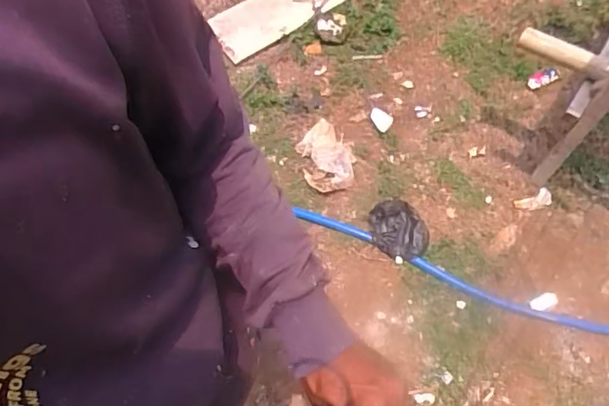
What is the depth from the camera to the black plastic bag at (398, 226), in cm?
153.6
